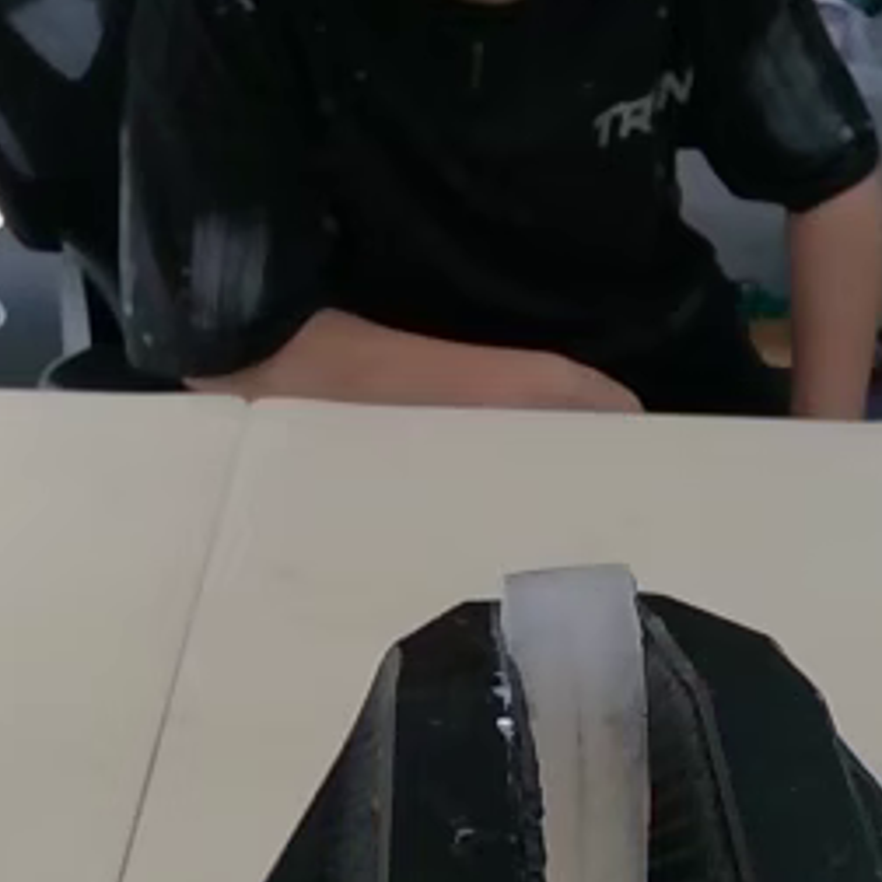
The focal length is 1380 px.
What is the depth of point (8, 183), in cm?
100.5
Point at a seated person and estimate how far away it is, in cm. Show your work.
Pixel: (481, 78)
Edge pixels: (130, 37), (844, 63)
Span in pixels = √((844 − 130)² + (63 − 37)²) = 714 px
True span ≈ 46.5 cm
Depth = focal length × true span / span in pixels = 1380 × 46.5 / 714 = 89.9 cm
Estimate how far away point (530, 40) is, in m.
0.847
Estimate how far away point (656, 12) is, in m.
0.865
